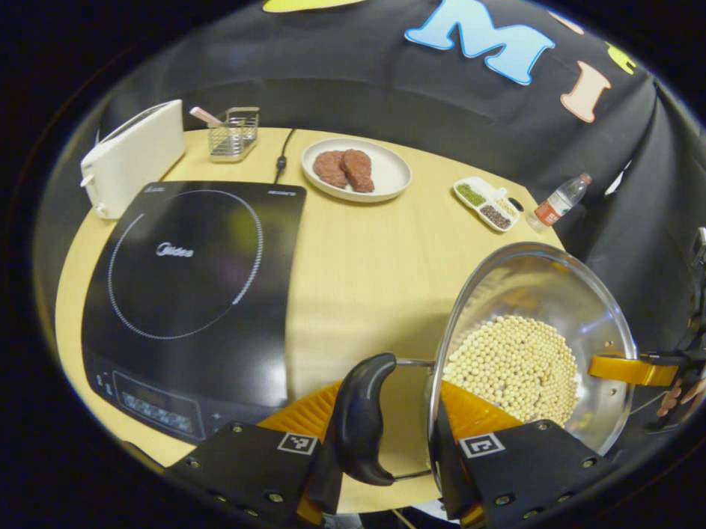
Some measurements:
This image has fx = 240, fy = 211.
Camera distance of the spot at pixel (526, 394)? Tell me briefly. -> It's about 141 millimeters away.
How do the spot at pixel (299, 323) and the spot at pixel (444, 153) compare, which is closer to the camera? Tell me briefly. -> The spot at pixel (299, 323).
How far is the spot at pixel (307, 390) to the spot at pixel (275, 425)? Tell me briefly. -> Looks like 132 millimeters.
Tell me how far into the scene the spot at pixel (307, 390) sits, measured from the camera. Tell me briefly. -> Estimated at 193 millimeters.
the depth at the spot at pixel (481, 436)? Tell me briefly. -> Maybe 53 millimeters.
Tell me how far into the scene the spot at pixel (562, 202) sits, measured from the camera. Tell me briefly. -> Approximately 362 millimeters.
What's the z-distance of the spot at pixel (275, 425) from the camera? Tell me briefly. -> It's about 75 millimeters away.
